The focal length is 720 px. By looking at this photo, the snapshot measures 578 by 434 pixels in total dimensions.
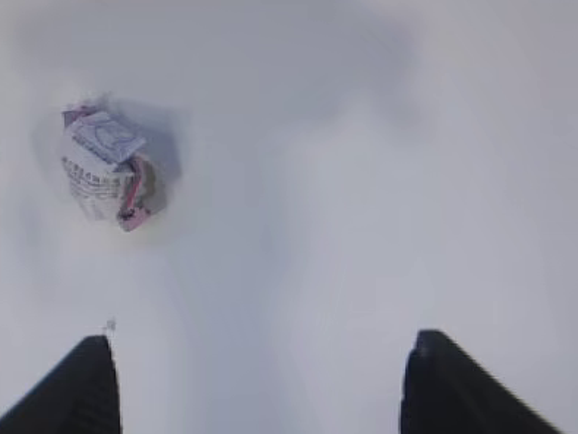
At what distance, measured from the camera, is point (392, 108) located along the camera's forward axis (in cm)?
30.5

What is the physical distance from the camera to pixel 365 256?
1.033 feet

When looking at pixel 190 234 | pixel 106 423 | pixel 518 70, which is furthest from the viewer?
pixel 190 234

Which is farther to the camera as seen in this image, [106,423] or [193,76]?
[193,76]

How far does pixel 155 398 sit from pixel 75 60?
159 mm

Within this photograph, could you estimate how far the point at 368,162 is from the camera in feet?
1.01

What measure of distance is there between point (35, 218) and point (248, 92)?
115 millimetres

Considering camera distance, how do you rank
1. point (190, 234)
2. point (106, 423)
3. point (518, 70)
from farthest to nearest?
1. point (190, 234)
2. point (518, 70)
3. point (106, 423)

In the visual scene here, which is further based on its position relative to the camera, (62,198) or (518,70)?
(62,198)

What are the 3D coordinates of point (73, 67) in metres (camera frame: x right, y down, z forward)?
(-0.096, -0.067, 0.317)

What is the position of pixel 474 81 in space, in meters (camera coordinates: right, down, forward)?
(0.077, -0.056, 0.300)

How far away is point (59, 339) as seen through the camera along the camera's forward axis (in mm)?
335

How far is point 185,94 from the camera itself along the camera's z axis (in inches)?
12.35

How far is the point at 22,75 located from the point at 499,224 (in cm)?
22.0

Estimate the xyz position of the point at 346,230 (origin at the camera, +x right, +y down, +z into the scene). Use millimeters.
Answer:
(25, 6, 314)

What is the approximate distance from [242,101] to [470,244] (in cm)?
11.6

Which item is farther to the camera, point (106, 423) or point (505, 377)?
point (505, 377)

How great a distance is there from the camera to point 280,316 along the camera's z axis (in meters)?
0.32

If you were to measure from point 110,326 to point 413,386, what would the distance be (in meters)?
0.24

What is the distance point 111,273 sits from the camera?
1.076ft

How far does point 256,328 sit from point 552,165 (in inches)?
5.67

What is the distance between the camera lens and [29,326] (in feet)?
1.10

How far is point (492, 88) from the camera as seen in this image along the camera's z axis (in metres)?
0.30
